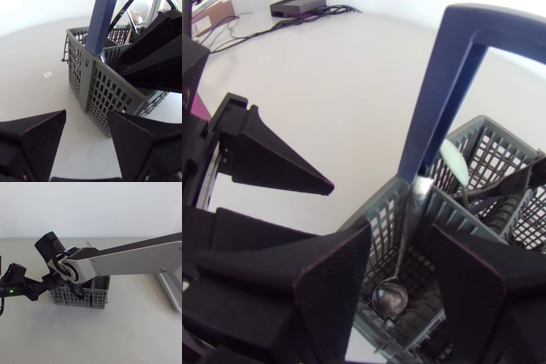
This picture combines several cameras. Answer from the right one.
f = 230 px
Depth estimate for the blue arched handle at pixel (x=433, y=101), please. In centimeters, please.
6.8cm
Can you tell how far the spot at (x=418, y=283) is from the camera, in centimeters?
18.8cm
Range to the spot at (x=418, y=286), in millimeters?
187mm
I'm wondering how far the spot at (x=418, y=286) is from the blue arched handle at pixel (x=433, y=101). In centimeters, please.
17.1cm
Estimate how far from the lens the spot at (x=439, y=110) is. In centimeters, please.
6.8cm
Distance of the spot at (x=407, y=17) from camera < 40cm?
No
